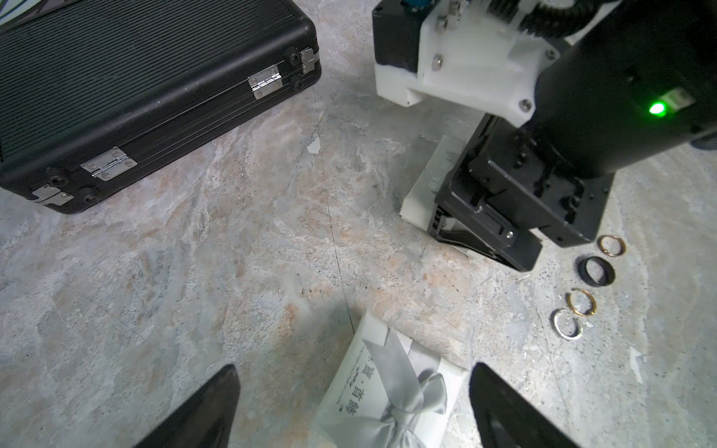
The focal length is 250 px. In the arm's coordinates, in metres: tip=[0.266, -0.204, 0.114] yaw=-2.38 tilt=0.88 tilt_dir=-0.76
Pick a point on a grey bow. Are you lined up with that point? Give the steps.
Grey bow: pixel (404, 387)
Spot straight below the gripper: (360, 360)
Offset right in the image ~ 0.025 m
Offset up in the image ~ -0.013 m
Image right, in the arm's axes = (cos(yaw), sin(yaw)) = (cos(-2.38), sin(-2.38)) = (-0.724, -0.690)
Image up, in the arm's axes = (-sin(yaw), cos(yaw)) = (0.690, -0.724)
Move = offset right * image right + offset up * image up = 0.025 * (-0.724, -0.690) + (-0.013) * (0.690, -0.724) = (-0.027, -0.008) m
Target = tip + move = (0.266, -0.204) + (-0.027, -0.008) = (0.239, -0.212) m
Distance to move = sqrt((-0.027)**2 + (-0.008)**2) = 0.028 m
Lined up (within 0.02 m)? 0.028 >= 0.02, so no
